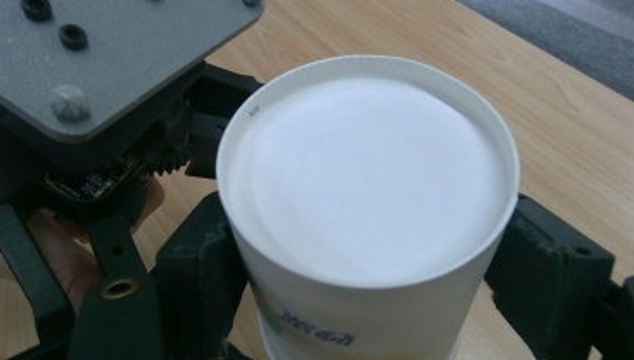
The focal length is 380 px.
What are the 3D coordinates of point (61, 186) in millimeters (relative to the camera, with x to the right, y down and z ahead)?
(-71, 2, 106)

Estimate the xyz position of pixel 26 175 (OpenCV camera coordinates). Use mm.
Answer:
(-78, -1, 102)

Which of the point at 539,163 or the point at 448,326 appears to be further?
the point at 539,163

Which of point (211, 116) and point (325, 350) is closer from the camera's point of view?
point (325, 350)

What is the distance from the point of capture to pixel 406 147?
0.076 meters

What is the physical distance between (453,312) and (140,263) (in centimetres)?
9.2

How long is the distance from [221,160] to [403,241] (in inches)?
1.43

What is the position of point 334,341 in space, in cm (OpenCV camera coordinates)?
(0.3, 3.0, 7.0)

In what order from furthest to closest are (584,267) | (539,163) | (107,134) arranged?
(539,163) > (107,134) > (584,267)

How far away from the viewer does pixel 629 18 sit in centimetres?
135.0

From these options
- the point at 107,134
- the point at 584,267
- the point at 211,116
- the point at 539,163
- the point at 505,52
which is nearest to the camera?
the point at 584,267

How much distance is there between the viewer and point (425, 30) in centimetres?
40.0

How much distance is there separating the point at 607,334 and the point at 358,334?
1.69 inches

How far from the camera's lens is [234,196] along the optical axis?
7.1 centimetres

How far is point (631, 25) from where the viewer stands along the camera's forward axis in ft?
4.394

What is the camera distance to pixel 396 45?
15.26 inches

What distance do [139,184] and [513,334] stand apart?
0.718ft

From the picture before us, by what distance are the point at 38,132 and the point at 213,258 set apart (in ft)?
0.182

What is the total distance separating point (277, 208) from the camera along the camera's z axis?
0.228 ft

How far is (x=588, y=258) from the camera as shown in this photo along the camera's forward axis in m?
0.064

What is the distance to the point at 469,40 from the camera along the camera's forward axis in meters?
0.383

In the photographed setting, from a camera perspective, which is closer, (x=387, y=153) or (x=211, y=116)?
(x=387, y=153)

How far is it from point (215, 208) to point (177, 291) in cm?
2.1
